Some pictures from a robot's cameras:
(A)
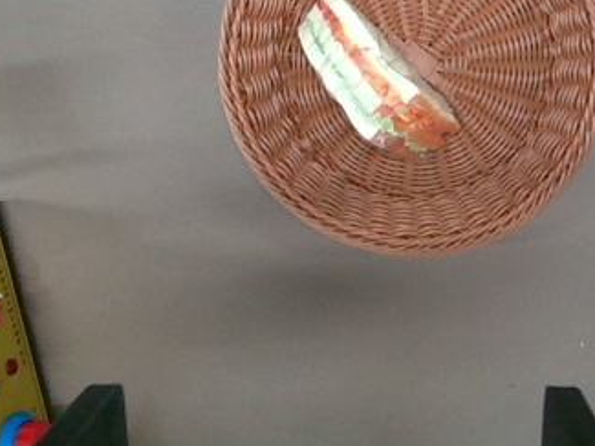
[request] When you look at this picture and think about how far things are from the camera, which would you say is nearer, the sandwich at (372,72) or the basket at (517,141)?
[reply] The sandwich.
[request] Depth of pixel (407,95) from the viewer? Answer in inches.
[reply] Approx. 17.8 in.
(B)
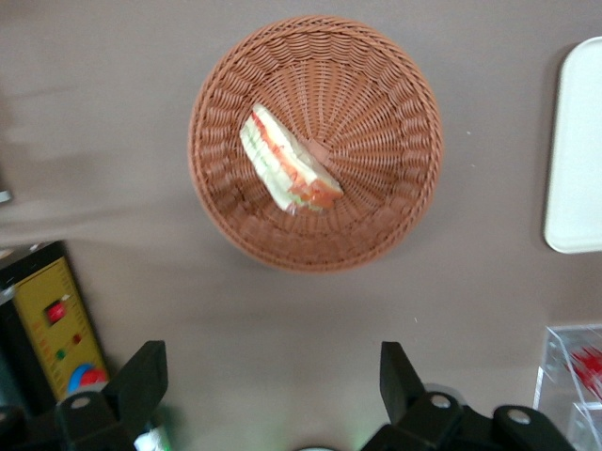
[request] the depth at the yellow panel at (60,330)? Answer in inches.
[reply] Approx. 19.3 in.
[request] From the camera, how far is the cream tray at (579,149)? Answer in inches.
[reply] Approx. 18.1 in.
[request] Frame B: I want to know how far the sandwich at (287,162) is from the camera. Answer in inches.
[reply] Approx. 14.6 in.
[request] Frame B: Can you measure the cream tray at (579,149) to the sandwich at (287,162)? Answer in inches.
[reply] Approx. 15.0 in.
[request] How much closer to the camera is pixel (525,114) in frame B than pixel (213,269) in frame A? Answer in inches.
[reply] 7.7 in.
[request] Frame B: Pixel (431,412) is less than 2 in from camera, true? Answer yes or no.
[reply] No.
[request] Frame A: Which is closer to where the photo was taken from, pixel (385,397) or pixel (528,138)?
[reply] Pixel (528,138).
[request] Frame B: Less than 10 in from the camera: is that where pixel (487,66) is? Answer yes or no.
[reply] No.
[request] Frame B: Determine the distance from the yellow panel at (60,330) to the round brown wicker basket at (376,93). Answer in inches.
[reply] Approx. 20.3 in.
